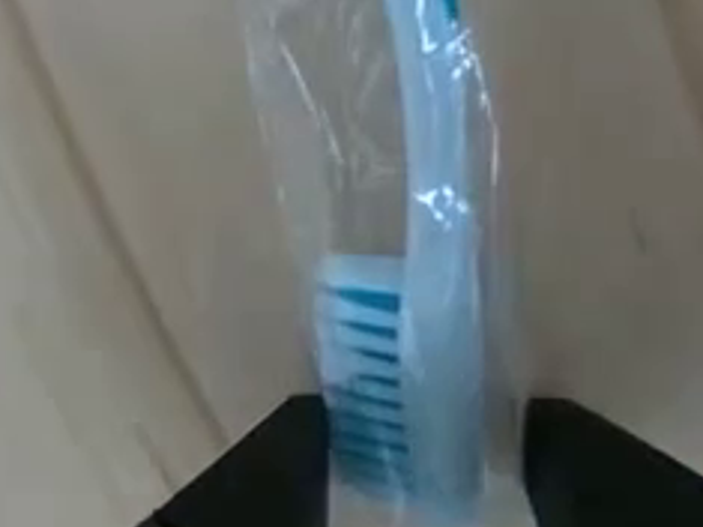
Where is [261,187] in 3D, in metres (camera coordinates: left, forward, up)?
(0.009, 0.099, 0.008)

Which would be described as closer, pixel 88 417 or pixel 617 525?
pixel 617 525

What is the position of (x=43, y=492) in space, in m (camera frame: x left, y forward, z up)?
(0.037, 0.116, -0.028)

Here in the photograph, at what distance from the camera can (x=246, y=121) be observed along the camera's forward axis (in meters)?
0.097

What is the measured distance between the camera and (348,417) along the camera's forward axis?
0.340 feet

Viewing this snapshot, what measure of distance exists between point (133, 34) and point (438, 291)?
39mm

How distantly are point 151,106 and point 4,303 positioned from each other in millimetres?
29

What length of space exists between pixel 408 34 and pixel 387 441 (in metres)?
0.042

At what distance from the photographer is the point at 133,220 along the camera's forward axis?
0.102 meters

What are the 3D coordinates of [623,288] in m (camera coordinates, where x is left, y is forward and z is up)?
(-0.028, 0.099, -0.003)

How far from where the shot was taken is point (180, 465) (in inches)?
4.43

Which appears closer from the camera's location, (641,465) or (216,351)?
(641,465)

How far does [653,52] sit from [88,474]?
0.078m

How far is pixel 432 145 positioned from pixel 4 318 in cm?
5.3

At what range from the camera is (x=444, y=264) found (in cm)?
9.3

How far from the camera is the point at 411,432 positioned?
100mm

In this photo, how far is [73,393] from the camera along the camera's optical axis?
0.363 feet

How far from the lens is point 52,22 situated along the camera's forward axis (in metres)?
0.095

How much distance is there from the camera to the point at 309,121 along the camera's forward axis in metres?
0.095

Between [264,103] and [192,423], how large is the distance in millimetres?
38
